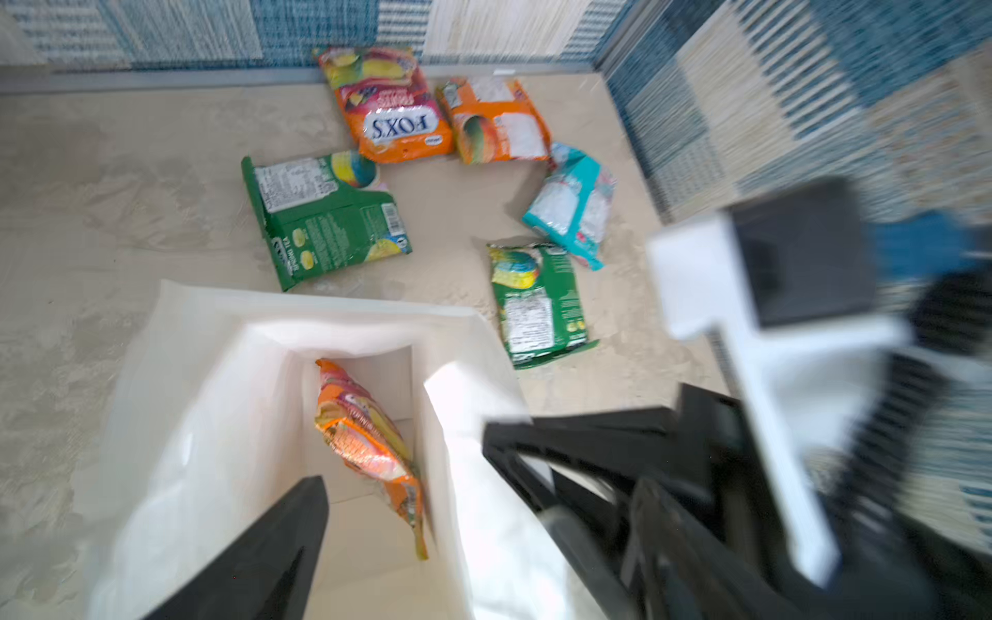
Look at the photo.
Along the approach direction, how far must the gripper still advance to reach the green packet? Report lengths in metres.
0.317

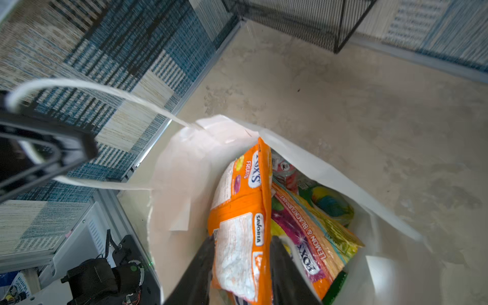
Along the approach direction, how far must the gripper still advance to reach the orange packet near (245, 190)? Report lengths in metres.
0.069

